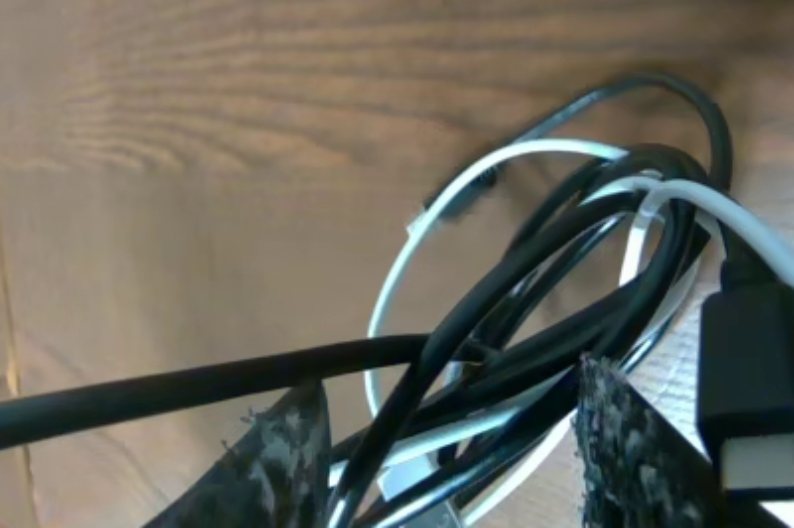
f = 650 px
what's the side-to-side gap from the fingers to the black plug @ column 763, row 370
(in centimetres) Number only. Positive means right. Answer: 4.1
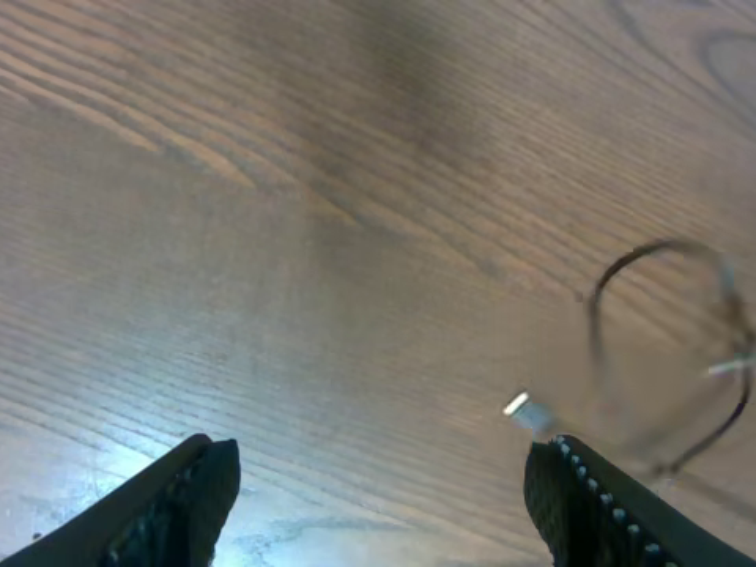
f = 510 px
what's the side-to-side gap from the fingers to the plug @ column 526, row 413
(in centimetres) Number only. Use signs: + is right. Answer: 10.2
